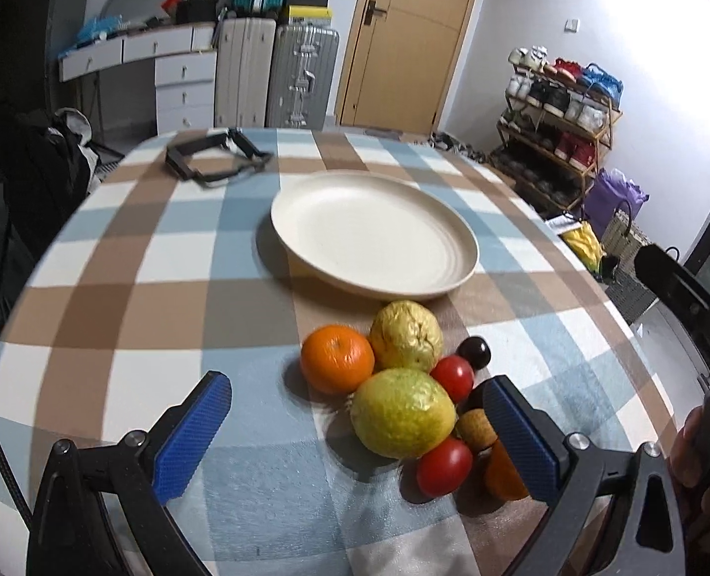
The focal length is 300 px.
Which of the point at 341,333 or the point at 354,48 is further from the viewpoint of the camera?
the point at 354,48

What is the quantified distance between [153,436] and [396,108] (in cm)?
264.4

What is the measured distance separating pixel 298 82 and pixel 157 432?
5.806ft

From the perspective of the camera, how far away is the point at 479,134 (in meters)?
2.040

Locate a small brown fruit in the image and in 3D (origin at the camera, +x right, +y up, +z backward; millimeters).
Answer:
(476,427), at (68, -78, -148)

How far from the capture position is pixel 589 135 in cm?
101.6

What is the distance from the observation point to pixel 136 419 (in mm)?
130

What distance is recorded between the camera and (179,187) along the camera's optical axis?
12.12 inches

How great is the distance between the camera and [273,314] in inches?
8.19

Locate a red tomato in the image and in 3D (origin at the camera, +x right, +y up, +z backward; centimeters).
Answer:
(452,378), at (5.8, -5.4, -16.8)

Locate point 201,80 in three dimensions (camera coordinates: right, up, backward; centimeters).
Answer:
(-81.4, 109.9, -117.7)

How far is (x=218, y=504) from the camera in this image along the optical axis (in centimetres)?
11.3

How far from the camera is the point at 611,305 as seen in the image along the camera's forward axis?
317mm

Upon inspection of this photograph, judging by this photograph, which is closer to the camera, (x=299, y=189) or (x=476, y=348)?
(x=476, y=348)

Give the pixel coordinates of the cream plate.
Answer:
[374,239]

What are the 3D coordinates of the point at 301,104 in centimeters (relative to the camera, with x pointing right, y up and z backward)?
(-30.4, 103.4, -147.8)

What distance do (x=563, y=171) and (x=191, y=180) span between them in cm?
179.1

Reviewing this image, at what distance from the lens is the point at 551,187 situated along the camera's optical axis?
1335 millimetres

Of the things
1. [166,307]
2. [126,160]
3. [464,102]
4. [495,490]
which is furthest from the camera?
[464,102]

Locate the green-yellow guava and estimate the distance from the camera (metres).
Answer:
[402, 413], 0.127 metres

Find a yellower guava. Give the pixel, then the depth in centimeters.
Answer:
(405, 336), 16.2 centimeters

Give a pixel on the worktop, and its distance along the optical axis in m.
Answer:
(117,293), 0.186 m

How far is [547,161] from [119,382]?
6.494 ft
